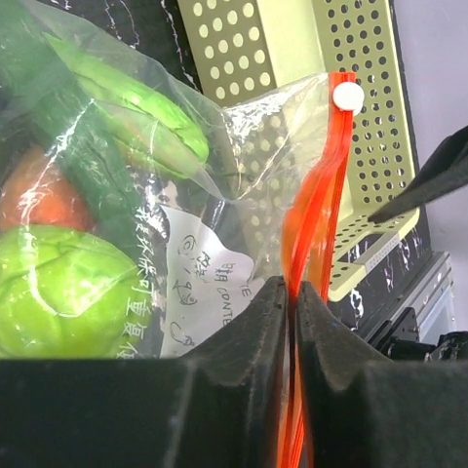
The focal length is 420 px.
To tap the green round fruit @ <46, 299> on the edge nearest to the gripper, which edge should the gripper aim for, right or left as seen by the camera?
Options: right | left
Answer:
right
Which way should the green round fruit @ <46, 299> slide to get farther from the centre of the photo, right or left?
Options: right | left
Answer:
left
